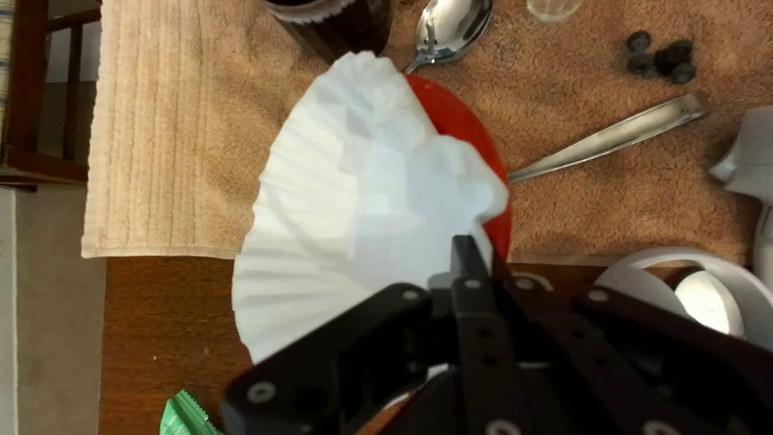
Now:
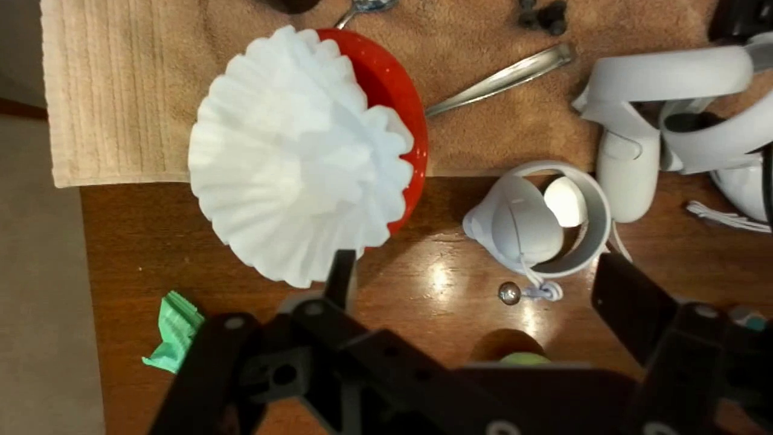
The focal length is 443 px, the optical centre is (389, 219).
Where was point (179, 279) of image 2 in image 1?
[195, 374]
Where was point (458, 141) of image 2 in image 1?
[547, 217]
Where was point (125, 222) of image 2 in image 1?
[147, 300]
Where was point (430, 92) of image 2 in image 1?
[509, 156]
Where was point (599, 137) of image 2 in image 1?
[756, 217]
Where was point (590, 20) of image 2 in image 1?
[727, 64]
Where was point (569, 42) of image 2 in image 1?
[699, 92]
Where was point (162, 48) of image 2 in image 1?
[207, 109]
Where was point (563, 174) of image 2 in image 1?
[700, 267]
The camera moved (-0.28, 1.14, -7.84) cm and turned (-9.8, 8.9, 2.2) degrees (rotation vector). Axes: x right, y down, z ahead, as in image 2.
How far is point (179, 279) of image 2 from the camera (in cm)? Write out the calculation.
In image 1: (195, 374)
Lens distortion: small
Corrected for the turn = (195, 374) rotated by (9.8, -8.9, -2.2) degrees = (123, 311)
Disparity in x = 123 - 179 = -56 px
Pixels from centre = 123 - 389 = -266 px
Depth = (focal length × move right - pixels from centre × move ahead) / disparity = (443 × (-0.28) - (-266) × (-7.84)) / (-56) = (-124.04 - 2085.44) / (-56) = -2209.48 / (-56) = 39.5 cm
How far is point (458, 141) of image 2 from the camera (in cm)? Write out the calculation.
In image 1: (547, 217)
Lens distortion: small
Corrected for the turn = (547, 217) rotated by (9.8, -8.9, -2.2) degrees = (473, 137)
Disparity in x = 473 - 458 = 15 px
Pixels from centre = 473 - 389 = 84 px
Depth = (focal length × move right - pixels from centre × move ahead) / disparity = (443 × (-0.28) - 84 × (-7.84)) / 15 = (-124.04 - (-658.56)) / 15 = 534.52 / 15 = 35.6 cm
